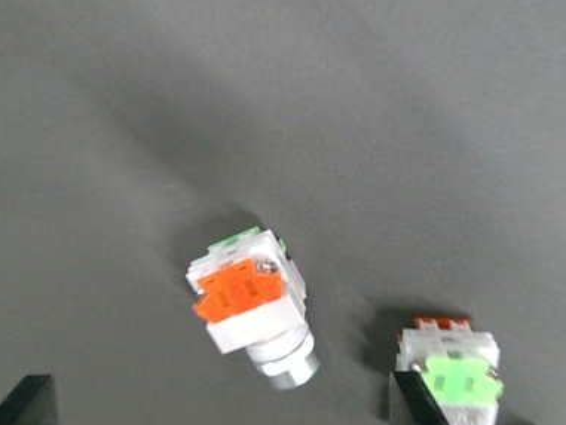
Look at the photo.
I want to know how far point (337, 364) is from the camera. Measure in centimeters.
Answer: ~26.5 centimeters
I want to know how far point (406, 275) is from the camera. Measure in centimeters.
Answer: ~24.5 centimeters
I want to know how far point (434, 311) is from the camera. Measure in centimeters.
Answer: ~25.1 centimeters
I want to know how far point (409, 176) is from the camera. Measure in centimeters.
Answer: ~22.7 centimeters
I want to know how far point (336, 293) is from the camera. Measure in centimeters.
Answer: ~25.0 centimeters
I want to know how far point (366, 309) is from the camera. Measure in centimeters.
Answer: ~25.3 centimeters
